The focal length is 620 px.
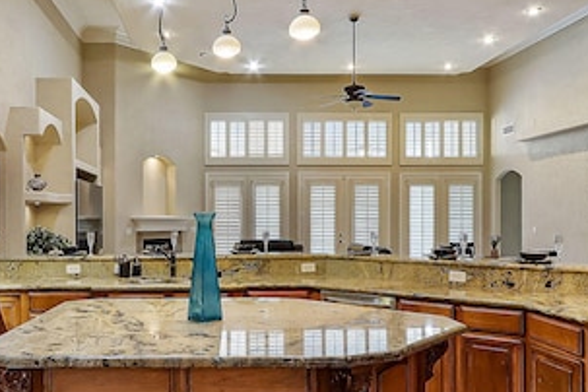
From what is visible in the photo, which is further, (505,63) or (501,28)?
(505,63)

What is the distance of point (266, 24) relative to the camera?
7.71 metres

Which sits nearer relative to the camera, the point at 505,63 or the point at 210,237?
the point at 210,237

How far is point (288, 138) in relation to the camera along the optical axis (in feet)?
36.0

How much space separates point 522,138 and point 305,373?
26.6ft

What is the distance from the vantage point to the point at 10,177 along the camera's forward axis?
231 inches

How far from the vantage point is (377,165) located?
11.2 metres

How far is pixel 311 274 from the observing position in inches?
222

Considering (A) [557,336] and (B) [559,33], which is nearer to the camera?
(A) [557,336]

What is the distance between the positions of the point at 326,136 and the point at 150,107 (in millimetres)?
3209

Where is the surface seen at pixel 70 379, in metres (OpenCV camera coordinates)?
(-0.85, 0.70, 2.26)

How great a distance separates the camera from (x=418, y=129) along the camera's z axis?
36.8ft

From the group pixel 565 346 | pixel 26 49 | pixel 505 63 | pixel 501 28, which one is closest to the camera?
pixel 565 346

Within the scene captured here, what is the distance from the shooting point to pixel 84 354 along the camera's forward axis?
7.05 feet

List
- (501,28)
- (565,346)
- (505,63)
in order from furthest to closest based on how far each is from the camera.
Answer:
(505,63) → (501,28) → (565,346)

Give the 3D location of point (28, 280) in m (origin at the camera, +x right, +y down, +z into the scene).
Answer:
(-2.37, 0.75, 5.25)

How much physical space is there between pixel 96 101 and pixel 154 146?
130 cm

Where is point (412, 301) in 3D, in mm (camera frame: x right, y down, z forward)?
(816, 748, 4450)

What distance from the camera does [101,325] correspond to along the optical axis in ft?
8.89

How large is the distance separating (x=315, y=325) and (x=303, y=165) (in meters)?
8.28

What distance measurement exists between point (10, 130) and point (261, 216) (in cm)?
554

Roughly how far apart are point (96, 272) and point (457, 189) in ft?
24.5

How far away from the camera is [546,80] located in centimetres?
916
